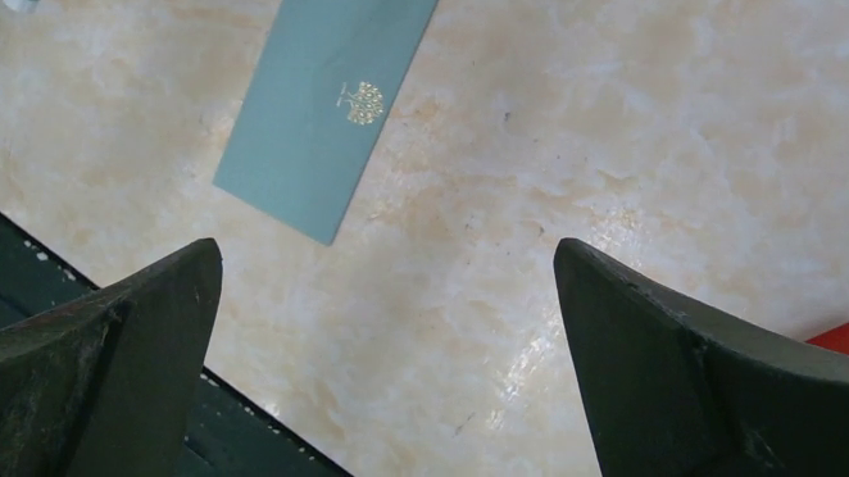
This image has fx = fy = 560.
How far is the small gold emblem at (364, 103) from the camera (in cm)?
41.4
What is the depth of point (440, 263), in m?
0.41
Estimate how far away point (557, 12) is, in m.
0.38
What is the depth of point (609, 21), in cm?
37.0
